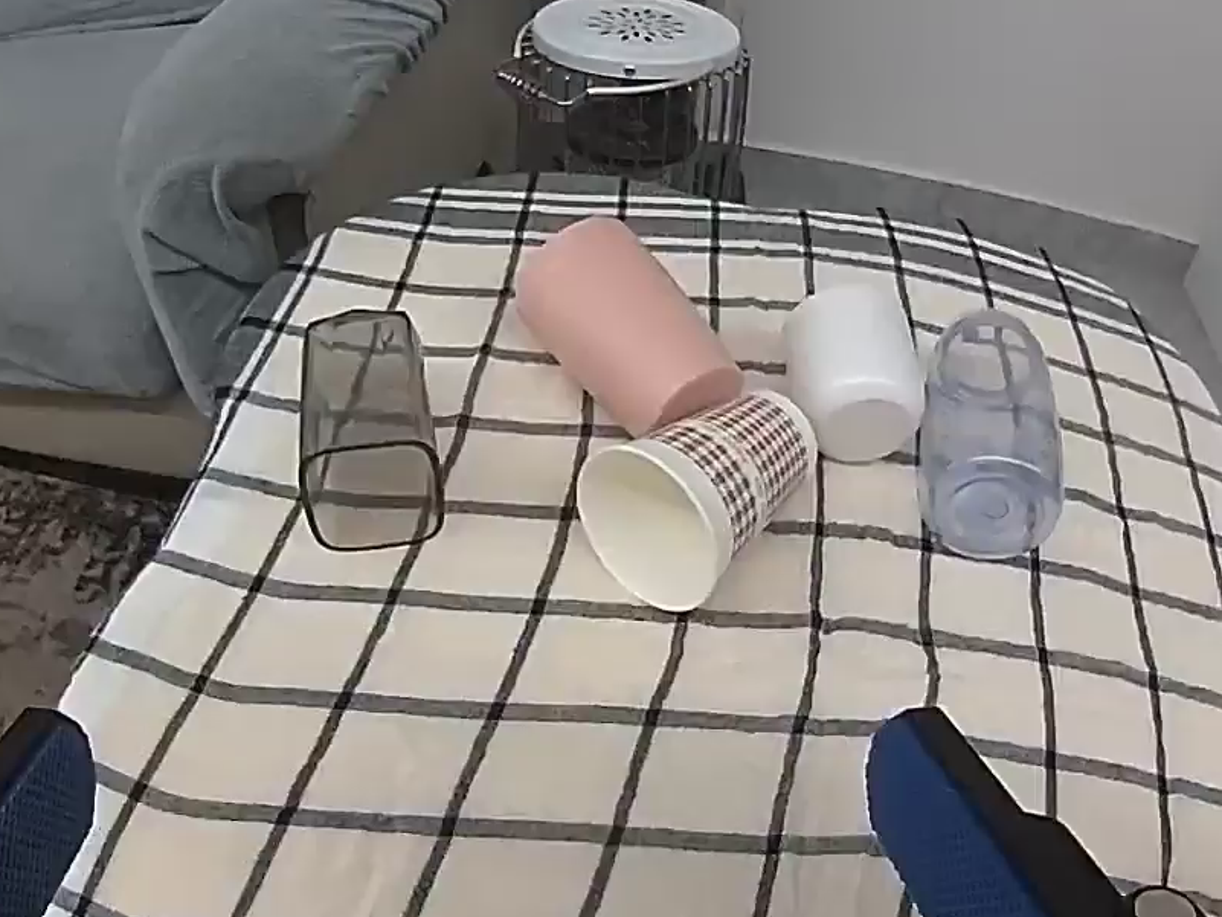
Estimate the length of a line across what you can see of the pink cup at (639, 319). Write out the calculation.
Actual span ~ 7.1 cm
Endpoints: (569, 379), (680, 285)
Apparent span = sqrt((680 - 569)**2 + (379 - 285)**2) = 145 px
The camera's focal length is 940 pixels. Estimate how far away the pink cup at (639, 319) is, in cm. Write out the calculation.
Depth = focal length * actual span / apparent span = 940 * 7.1 / 145 = 46.0 cm
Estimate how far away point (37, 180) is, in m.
0.80
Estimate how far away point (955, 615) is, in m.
0.38
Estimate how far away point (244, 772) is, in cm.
34.5
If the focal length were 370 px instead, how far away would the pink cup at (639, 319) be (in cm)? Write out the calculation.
Depth = focal length * actual span / apparent span = 370 * 7.1 / 145 = 18.1 cm
